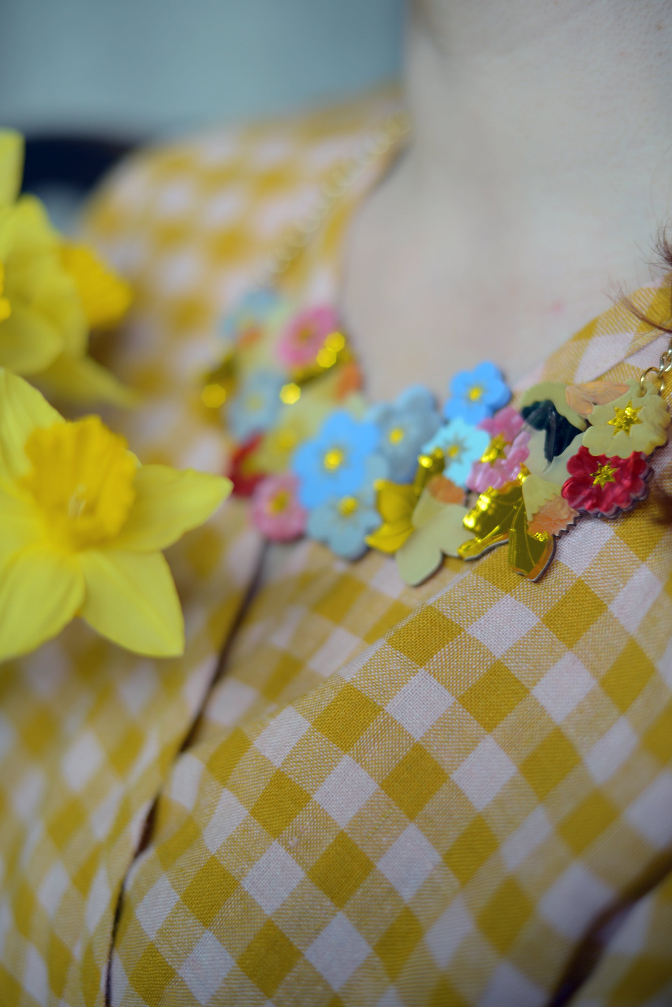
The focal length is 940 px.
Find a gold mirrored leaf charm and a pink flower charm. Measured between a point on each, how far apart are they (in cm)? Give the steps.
Gold mirrored leaf charm: at (507, 528), depth ~ 21.4 cm
Pink flower charm: at (500, 451), depth ~ 22.5 cm
Difference across the image ~ 1.8 cm
Depth difference = 22.5 - 21.4 = 1.1 cm
Distance = sqrt(difference across the image**2 + depth difference**2) = sqrt(1.8**2 + 1.1**2) = 2.1 cm
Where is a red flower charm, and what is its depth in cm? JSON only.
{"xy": [606, 482], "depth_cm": 20.2}
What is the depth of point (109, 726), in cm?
26.6
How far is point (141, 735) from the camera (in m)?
0.259
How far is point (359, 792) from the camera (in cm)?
20.7
